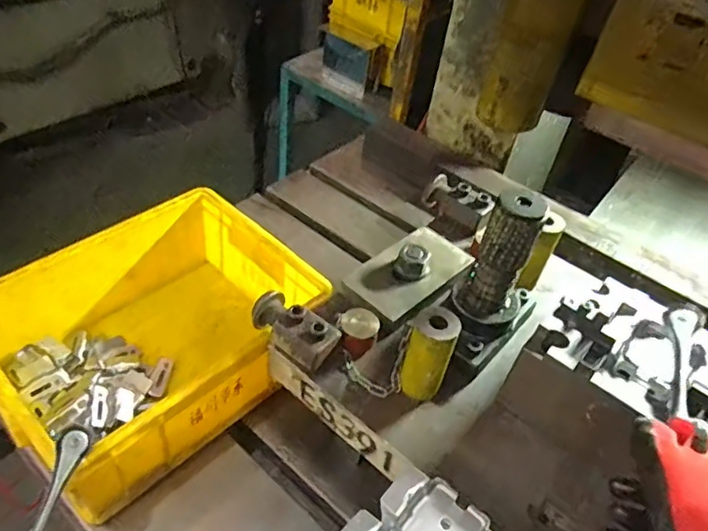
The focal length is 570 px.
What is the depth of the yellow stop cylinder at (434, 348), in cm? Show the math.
Opposite edges: (442, 307), (412, 399)
Physical size ~ 8.9 cm
Size in pixels = sqrt((442 - 412)**2 + (399 - 307)**2) = 97 px
Depth = focal length * physical size / size in pixels = 570 * 8.9 / 97 = 52.3 cm
